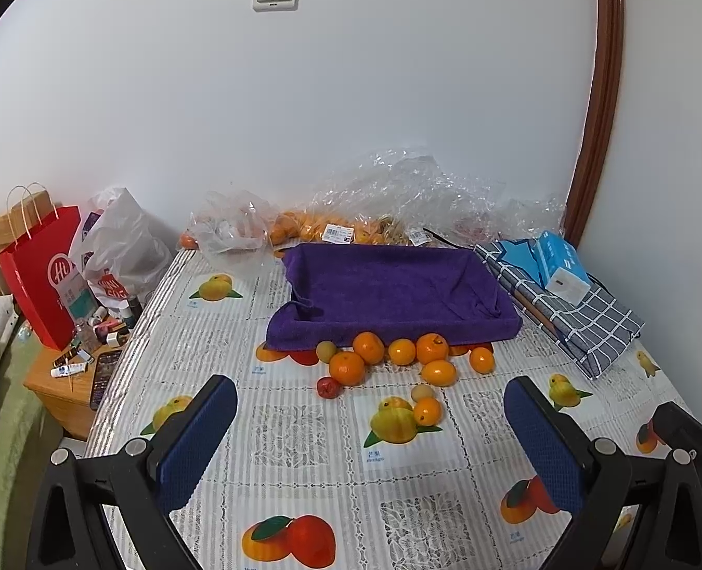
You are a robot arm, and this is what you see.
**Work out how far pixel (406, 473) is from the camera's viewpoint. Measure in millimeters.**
~272 mm.

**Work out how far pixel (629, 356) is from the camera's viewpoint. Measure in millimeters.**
~402 mm.

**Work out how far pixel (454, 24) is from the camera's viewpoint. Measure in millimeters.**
~477 mm.

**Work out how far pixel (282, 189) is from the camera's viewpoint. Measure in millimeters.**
~665 mm.

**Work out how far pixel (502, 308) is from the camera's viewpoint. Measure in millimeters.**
~464 mm.

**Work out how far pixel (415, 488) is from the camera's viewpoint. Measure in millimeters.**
~258 mm.

